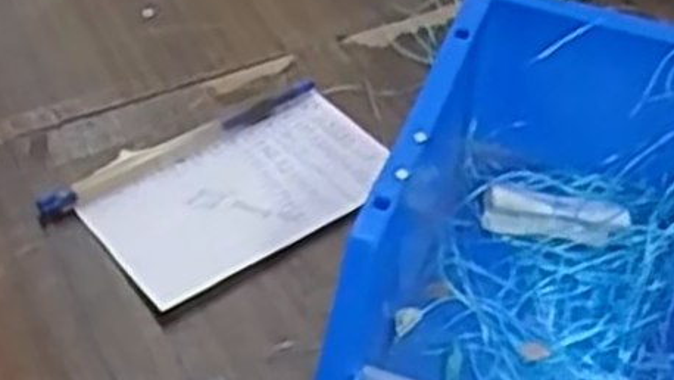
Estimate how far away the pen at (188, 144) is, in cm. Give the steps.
Opposite edges: (37, 216), (312, 81)
Physical span across the line of sight: about 13.0 cm
Span in the image = sqrt((312 - 37)^2 + (216 - 81)^2) = 306 px
Focal length: about 1120 px
Depth = focal length * physical span / span in the image = 1120 * 13.0 / 306 = 47.6 cm
